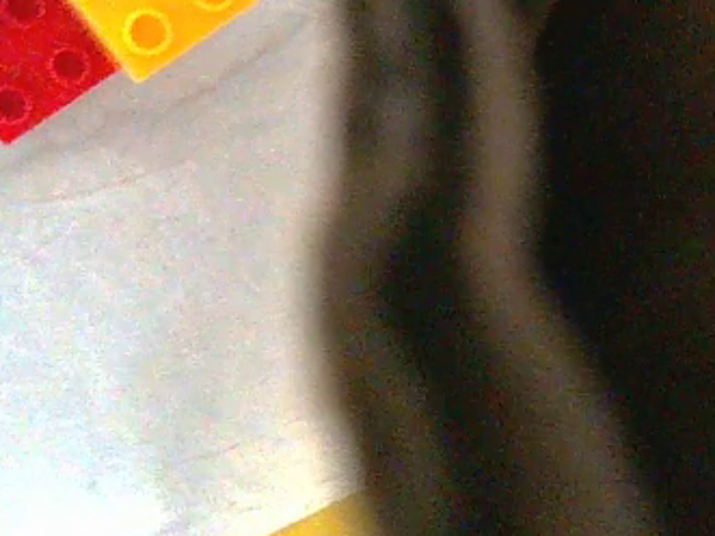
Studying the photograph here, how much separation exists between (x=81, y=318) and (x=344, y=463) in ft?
0.326

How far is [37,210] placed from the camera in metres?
0.236

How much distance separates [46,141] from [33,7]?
0.136 feet

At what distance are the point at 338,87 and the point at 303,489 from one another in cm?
13.2

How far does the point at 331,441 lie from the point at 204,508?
44mm

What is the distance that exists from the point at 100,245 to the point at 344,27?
0.093m

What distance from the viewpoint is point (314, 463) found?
0.289 m

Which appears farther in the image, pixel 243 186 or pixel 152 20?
pixel 243 186

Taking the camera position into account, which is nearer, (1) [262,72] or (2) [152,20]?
(2) [152,20]

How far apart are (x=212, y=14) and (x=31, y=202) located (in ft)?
0.280

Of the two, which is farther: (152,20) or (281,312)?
(281,312)

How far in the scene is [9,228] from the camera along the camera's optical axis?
0.235 meters

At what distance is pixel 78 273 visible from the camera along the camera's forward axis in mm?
245

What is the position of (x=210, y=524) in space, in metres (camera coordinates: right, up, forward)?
(-0.045, -0.080, 0.282)

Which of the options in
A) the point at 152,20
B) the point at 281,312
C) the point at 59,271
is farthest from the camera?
the point at 281,312

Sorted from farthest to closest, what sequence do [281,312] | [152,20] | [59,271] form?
[281,312], [59,271], [152,20]

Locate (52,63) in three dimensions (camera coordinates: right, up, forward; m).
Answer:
(-0.071, 0.048, 0.205)

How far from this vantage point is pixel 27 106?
0.676 feet

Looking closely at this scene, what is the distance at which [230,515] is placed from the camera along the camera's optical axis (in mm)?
283

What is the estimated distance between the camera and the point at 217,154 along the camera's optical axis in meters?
0.248

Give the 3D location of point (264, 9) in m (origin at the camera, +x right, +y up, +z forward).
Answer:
(-0.026, 0.073, 0.241)

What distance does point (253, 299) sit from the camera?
0.869 ft

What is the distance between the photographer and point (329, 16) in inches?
9.74
